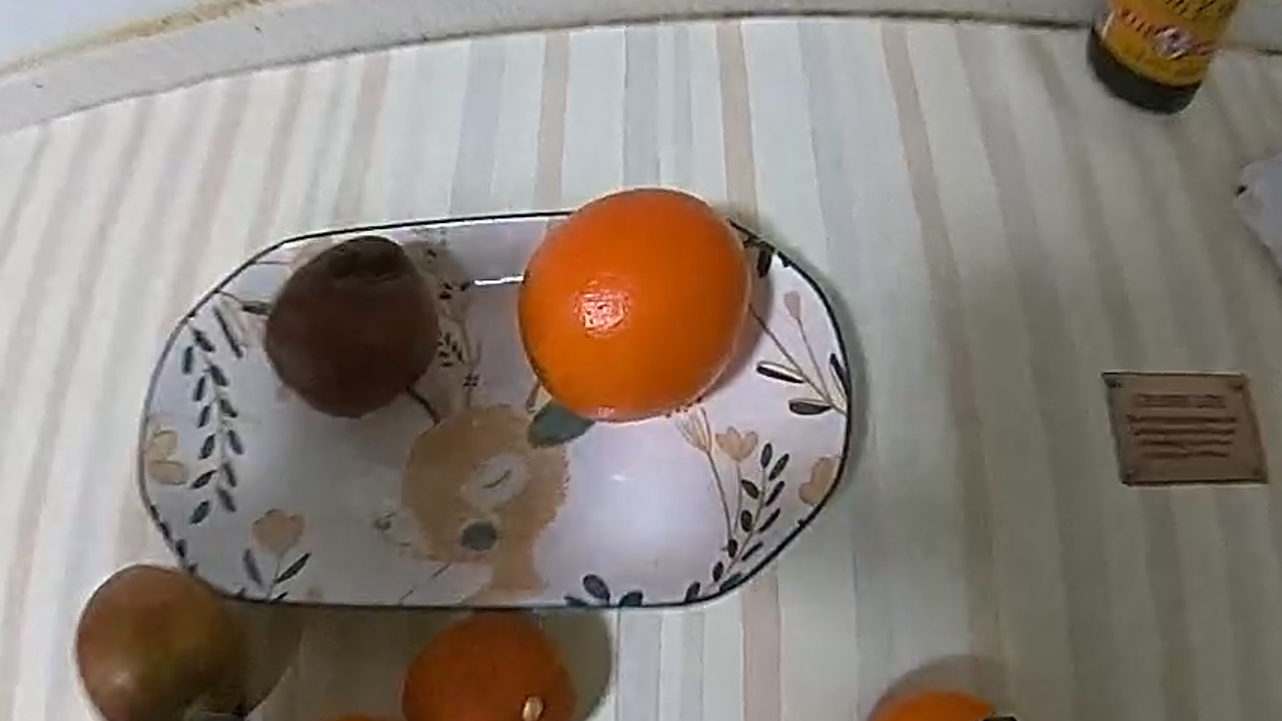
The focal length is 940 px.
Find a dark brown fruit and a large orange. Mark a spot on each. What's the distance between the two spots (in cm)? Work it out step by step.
Dark brown fruit: pixel (355, 323), depth ≈ 31.5 cm
Large orange: pixel (634, 300), depth ≈ 29.1 cm
Gap in the image plane ≈ 9.6 cm
Depth gap = 31.5 - 29.1 = 2.4 cm
Straight-line distance = √(gap in the image plane² + depth gap²) = √(9.6² + 2.4²) = 9.9 cm
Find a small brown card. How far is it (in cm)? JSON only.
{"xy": [1187, 429], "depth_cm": 33.0}
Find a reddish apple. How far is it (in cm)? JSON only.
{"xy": [154, 655], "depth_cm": 28.8}
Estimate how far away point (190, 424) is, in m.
0.362
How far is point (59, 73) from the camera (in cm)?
43.8
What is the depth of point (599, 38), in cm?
43.3
